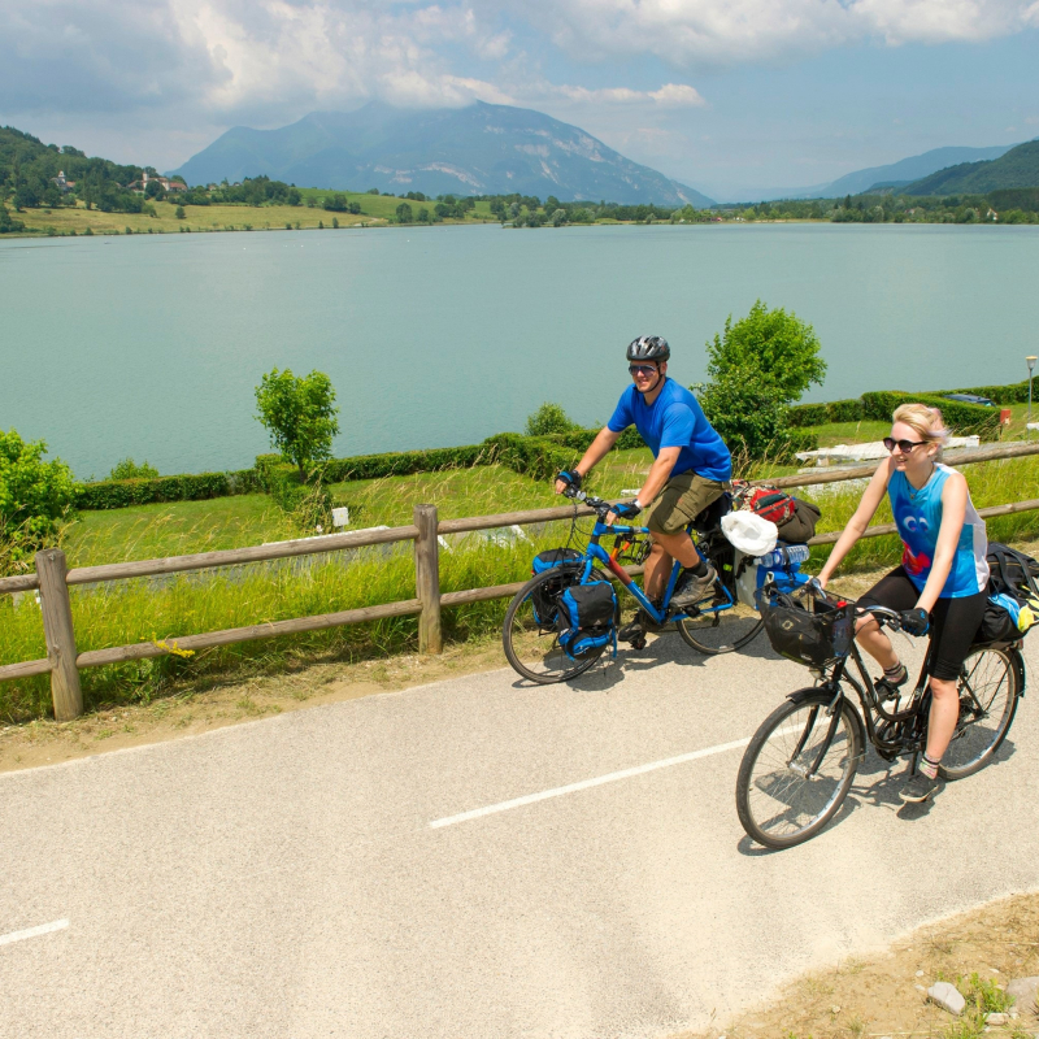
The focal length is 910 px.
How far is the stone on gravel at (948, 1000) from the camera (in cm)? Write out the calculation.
Endpoints: (928, 987), (964, 1008)
Real size ≈ 15.3 cm
Size in the image = √((964 - 928)² + (1008 - 987)²) = 42 px
Depth = focal length · real size / size in the image = 910 · 15.3 / 42 = 331.5 cm
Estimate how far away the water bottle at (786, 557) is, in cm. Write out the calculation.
Endpoints: (756, 562), (809, 549)
Real size ≈ 31.8 cm
Size in the image = √((809 - 756)² + (562 - 549)²) = 55 px
Depth = focal length · real size / size in the image = 910 · 31.8 / 55 = 526.1 cm
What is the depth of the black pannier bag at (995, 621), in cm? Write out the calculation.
Endpoints: (975, 634), (1023, 634)
Real size ≈ 22.1 cm
Size in the image = 1023 - 975 = 48 px
Depth = focal length · real size / size in the image = 910 · 22.1 / 48 = 419.0 cm
